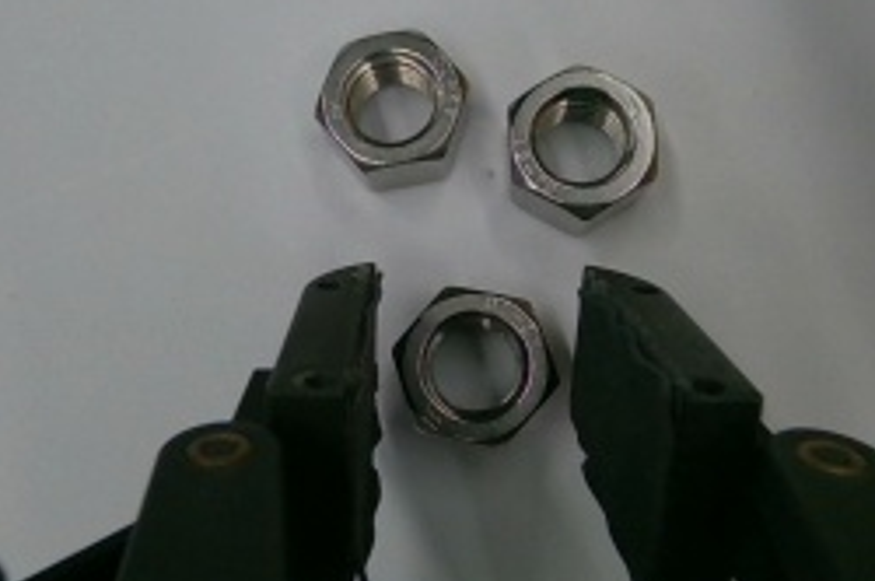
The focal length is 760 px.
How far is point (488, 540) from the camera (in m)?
0.112
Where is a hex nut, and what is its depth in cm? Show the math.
Pixel: (467, 309)
Opposite edges: (417, 424), (533, 308)
Apparent size = √((533 − 417)² + (424 − 308)²) = 164 px
True size ≈ 2.4 cm
Depth = focal length × true size / apparent size = 760 × 2.4 / 164 = 11.1 cm
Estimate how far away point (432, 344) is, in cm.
11.0
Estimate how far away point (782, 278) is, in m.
0.115
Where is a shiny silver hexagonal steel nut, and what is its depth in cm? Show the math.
Pixel: (383, 61)
Opposite edges: (392, 33), (392, 187)
Apparent size = 187 − 33 = 154 px
True size ≈ 2.3 cm
Depth = focal length × true size / apparent size = 760 × 2.3 / 154 = 11.4 cm
